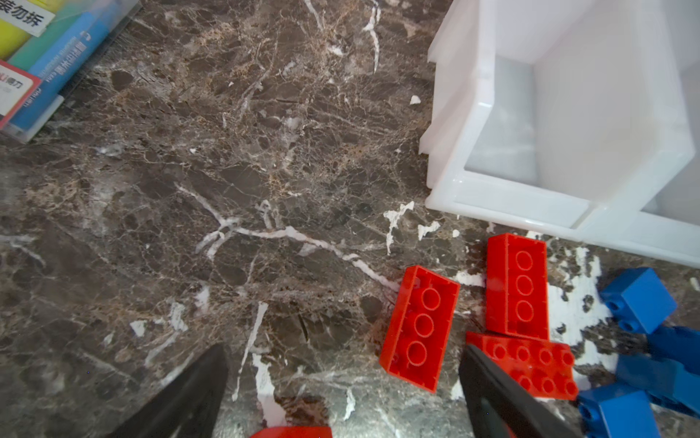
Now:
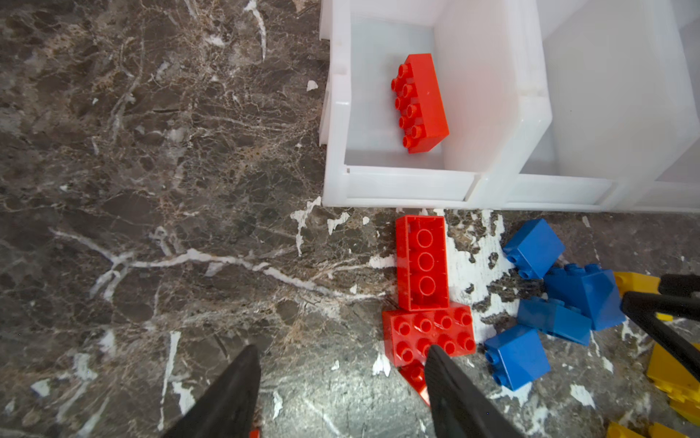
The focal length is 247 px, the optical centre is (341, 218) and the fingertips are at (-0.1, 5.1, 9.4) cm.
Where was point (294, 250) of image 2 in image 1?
[383, 247]
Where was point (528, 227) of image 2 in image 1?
[633, 274]
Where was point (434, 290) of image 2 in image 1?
[531, 317]
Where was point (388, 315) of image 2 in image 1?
[477, 335]
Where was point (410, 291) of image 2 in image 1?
[507, 313]
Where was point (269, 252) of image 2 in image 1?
[360, 244]
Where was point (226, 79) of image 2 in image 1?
[340, 83]
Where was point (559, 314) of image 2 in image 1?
[680, 377]
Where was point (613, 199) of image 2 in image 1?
out of view
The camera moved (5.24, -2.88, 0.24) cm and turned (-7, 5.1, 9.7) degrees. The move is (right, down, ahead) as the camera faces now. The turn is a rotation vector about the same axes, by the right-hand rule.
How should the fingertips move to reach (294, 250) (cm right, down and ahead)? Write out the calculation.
In image 1: (383, 247)
Lens distortion: small
With the camera's turn undone = (383, 247) rotated by (7, -5.1, -9.7) degrees = (362, 211)
Parallax in x = 362 − 294 = 68 px
Pixels from centre = 362 − 341 = 21 px
Depth = (focal length × move right − pixels from centre × move ahead) ÷ parallax = (247 × 5.24 − 21 × 0.24) ÷ 68 = (1294.28 − 5.04) ÷ 68 = 1289.24 ÷ 68 = 19.0 cm
Right of the camera = (x − centre x) × depth ÷ focal length = (294 − 341) × 19.0 ÷ 247 = -3.6 cm
Down from the camera = (y − centre y) × depth ÷ focal length = (250 − 218) × 19.0 ÷ 247 = 2.5 cm
From the fingertips = (right, down, depth) − fingertips = (-3.6, 2.5, 19.0) − (-0.1, 5.1, 9.4) = (-3.5, -2.6, 9.6) cm
Between the fingers? no
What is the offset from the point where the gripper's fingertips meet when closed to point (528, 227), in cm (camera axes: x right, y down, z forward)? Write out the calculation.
In image 1: (633, 274)
Lens distortion: small
With the camera's turn undone = (633, 274) rotated by (7, -5.1, -9.7) degrees = (586, 196)
Parallax in x = 586 − 528 = 58 px
Pixels from centre = 586 − 341 = 245 px
Depth = (focal length × move right − pixels from centre × move ahead) ÷ parallax = (247 × 5.24 − 245 × 0.24) ÷ 58 = (1294.28 − 58.8) ÷ 58 = 1235.48 ÷ 58 = 21.3 cm
Right of the camera ≈ 16.3 cm
Down from the camera ≈ 0.7 cm
From the fingertips = (right, down, depth) − fingertips = (16.3, 0.7, 21.3) − (-0.1, 5.1, 9.4) = (16.4, -4.4, 11.9) cm
Between the fingers? no
